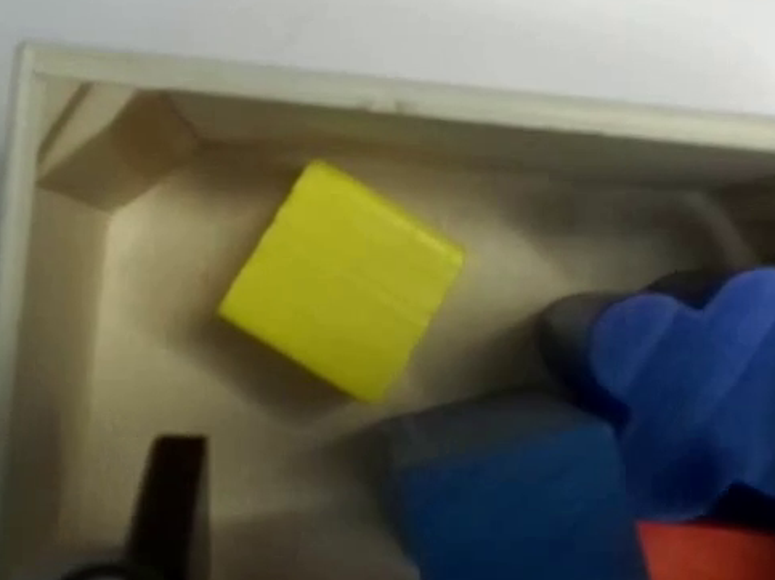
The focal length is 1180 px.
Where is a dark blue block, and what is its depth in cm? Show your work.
Location: (512, 505)
Edge pixels: (409, 551), (628, 500)
Apparent size = √((628 − 409)² + (551 − 500)²) = 225 px
True size ≈ 3.0 cm
Distance from the camera = focal length × true size / apparent size = 1180 × 3.0 / 225 = 15.7 cm
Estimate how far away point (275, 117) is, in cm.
17.2
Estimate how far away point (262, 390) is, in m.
0.220
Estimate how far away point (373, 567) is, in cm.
22.2
